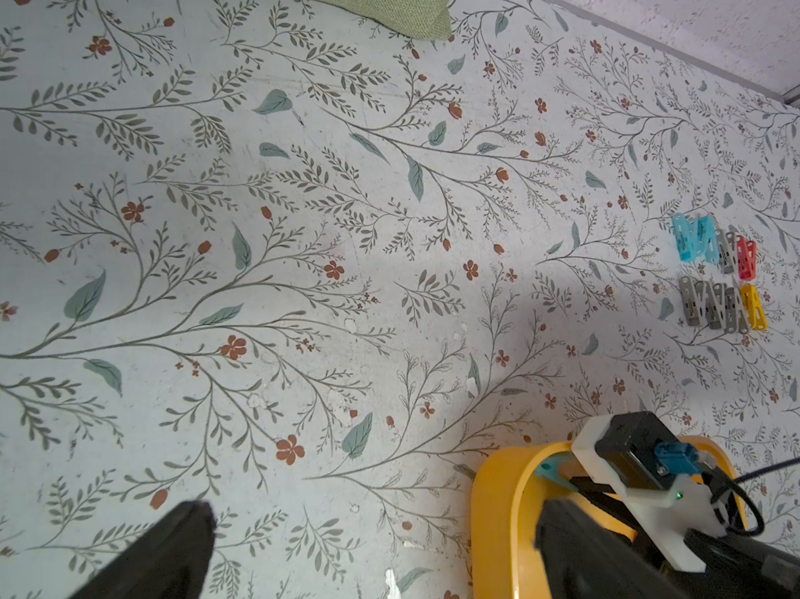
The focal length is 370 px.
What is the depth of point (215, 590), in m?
0.230
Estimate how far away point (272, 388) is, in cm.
26.2
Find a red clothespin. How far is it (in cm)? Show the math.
Location: (746, 246)
Edge pixels: (746, 240), (748, 280)
Apparent size = sqrt((748 - 746)**2 + (280 - 240)**2) = 40 px
True size ~ 5.8 cm
Depth = focal length * true size / apparent size = 370 * 5.8 / 40 = 53.6 cm
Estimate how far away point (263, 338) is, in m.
0.265
